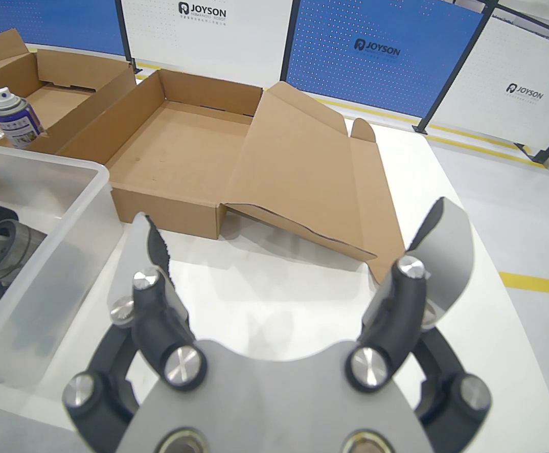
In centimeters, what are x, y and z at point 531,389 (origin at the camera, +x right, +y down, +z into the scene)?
(29.3, 18.9, 26.0)

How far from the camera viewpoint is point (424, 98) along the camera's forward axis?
7.018 feet

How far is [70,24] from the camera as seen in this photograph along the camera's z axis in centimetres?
200.2

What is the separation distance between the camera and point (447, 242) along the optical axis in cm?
8.4

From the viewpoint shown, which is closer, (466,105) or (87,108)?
(87,108)

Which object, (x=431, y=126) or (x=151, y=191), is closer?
(x=151, y=191)

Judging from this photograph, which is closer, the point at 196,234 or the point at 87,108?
the point at 196,234

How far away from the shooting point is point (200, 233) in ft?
1.026

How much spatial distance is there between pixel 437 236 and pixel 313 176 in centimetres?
29.4

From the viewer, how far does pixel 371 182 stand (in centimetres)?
42.8

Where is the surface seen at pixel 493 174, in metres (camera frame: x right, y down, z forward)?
(1.934, -0.446, 2.001)

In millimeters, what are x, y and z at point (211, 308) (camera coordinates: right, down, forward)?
(-67, 88, 271)

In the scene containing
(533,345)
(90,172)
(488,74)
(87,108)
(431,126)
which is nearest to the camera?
(90,172)

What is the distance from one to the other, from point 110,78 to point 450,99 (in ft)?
8.928

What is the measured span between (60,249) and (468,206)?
217.6 centimetres

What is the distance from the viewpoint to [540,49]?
1.624m

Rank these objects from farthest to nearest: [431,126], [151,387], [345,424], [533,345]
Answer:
1. [431,126]
2. [533,345]
3. [151,387]
4. [345,424]

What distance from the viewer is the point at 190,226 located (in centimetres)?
30.3

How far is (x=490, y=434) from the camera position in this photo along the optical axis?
0.231m

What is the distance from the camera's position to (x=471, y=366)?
10.60 inches

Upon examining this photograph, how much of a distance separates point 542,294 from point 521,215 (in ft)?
2.323

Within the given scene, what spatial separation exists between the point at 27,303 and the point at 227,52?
8.329 feet

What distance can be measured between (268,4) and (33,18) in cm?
231.4
